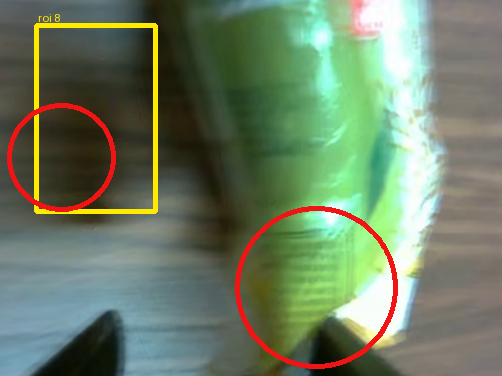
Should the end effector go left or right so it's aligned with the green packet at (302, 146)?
Right.
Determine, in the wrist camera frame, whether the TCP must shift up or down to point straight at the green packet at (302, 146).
Up.
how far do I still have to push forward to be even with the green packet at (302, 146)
1.3 cm.
